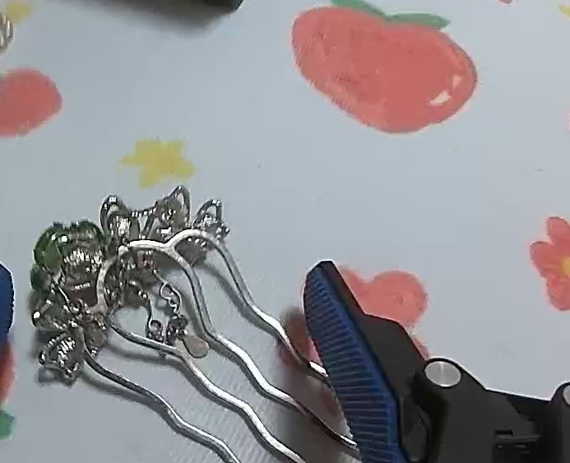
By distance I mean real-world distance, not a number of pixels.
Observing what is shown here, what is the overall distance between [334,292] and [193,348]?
4.2 centimetres

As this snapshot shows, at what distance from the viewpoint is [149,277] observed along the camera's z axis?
0.441 feet

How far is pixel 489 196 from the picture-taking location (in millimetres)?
165

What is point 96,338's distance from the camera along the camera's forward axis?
0.405 feet

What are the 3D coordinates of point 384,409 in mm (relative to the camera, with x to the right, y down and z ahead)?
(18, 30, 82)

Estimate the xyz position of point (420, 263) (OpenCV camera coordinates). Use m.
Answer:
(0.041, 0.011, 0.150)

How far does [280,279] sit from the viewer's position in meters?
0.142

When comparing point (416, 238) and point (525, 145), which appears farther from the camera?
point (525, 145)

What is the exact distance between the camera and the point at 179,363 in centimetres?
12.6

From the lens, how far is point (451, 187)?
0.543ft

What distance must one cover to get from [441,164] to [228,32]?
0.098 meters

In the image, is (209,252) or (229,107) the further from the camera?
(229,107)

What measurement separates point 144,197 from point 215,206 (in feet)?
0.071

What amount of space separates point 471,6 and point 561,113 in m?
0.073

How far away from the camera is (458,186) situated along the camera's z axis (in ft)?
0.545

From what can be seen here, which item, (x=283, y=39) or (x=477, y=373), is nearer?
(x=477, y=373)

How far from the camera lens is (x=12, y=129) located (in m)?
0.155

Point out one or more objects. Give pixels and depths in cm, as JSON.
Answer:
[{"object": "green stone", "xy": [52, 250], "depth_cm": 12.6}]
